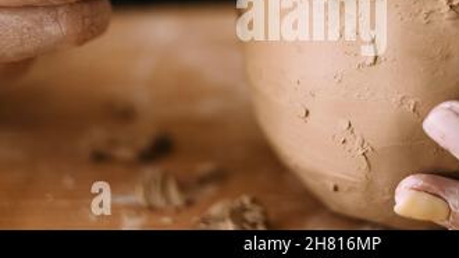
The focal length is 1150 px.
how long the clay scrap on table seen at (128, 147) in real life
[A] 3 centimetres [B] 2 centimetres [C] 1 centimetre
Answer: [A] 3 centimetres
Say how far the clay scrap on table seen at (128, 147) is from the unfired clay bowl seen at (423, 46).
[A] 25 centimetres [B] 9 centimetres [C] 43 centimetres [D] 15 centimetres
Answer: [D] 15 centimetres
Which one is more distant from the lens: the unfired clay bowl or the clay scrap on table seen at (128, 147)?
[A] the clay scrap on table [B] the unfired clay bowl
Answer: [A] the clay scrap on table
